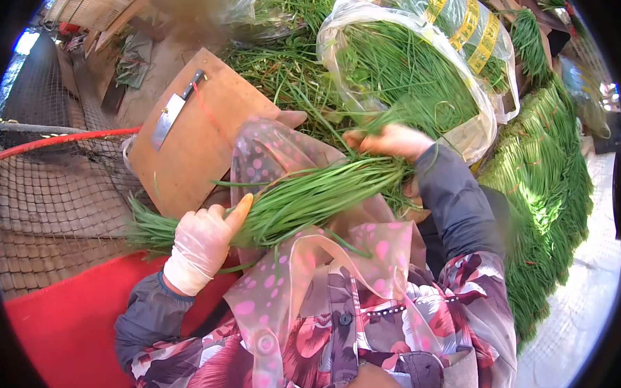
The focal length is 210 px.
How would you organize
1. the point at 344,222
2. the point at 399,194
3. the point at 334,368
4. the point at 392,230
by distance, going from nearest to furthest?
the point at 334,368, the point at 392,230, the point at 344,222, the point at 399,194

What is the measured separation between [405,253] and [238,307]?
197 millimetres

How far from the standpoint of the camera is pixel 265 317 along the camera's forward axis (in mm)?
175

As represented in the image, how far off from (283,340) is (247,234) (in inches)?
6.14

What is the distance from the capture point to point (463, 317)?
147 millimetres

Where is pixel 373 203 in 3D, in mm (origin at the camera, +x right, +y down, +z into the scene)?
(139, 20, 453)

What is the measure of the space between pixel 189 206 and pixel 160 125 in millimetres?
270

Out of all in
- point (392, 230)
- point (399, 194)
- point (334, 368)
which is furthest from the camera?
point (399, 194)

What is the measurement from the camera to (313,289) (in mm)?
208

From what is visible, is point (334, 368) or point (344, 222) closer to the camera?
point (334, 368)

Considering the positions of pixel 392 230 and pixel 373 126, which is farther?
pixel 373 126

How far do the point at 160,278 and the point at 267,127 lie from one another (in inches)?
11.95

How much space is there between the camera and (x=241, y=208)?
0.878ft

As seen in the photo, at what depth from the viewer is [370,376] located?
4.88 inches

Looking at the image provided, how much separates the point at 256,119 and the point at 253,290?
292mm

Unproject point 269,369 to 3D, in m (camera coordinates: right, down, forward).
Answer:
(-0.034, 0.145, 0.128)

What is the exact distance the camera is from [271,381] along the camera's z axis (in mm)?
118

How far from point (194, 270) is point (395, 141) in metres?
0.34

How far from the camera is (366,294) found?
7.80 inches

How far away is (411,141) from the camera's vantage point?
0.979 ft

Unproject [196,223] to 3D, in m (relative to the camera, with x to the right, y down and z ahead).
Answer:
(-0.143, 0.038, 0.238)

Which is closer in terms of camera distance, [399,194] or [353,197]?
[353,197]

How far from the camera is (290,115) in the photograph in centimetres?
50.3
